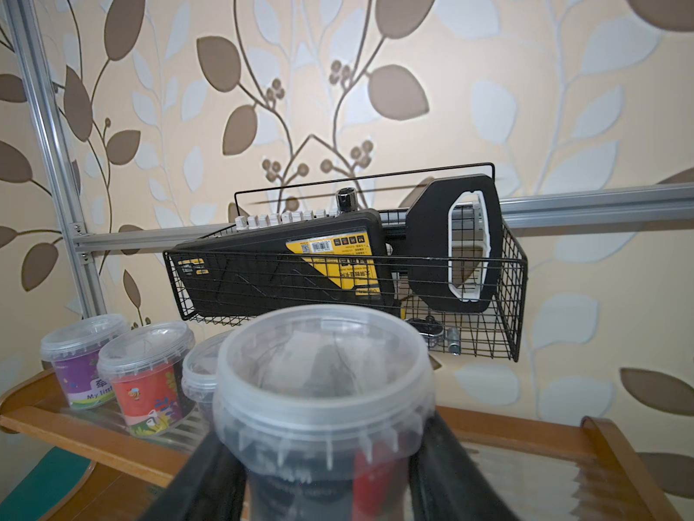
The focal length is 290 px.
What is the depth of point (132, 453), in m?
0.217
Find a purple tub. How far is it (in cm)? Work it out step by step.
Position in the image: (82, 383)
Edges: (77, 322), (109, 400)
Size in pixels = √((109 − 77)² + (400 − 322)²) = 84 px
Physical size ≈ 8.3 cm
Distance = focal length × physical size ÷ size in pixels = 290 × 8.3 ÷ 84 = 28.7 cm
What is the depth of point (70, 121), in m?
0.617
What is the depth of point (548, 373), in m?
0.372
